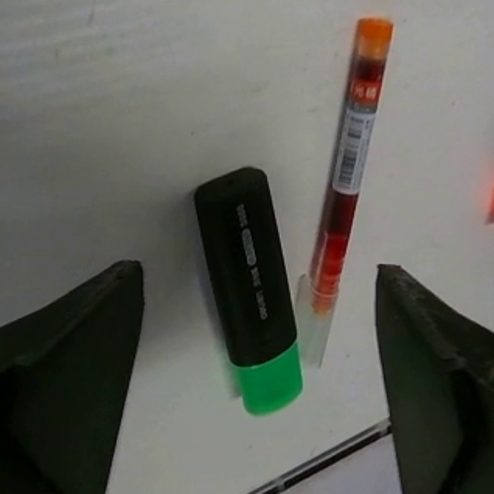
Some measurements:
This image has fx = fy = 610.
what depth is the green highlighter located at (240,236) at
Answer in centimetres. approximately 19.0 cm
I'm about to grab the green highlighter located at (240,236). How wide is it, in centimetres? approximately 2.6 cm
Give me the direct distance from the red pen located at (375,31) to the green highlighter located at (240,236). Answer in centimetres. approximately 7.5 cm
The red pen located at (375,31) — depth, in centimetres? approximately 18.5 cm
